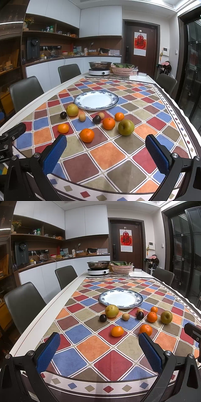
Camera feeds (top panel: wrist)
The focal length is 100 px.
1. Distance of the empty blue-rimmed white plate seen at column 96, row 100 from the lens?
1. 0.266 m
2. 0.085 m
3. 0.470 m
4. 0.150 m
3
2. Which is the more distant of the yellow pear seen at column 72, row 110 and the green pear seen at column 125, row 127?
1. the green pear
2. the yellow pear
2
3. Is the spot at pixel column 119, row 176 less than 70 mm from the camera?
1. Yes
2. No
2
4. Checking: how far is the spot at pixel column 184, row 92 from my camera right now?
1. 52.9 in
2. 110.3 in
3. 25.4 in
1
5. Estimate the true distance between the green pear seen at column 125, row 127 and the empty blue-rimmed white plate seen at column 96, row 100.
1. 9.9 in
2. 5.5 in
1
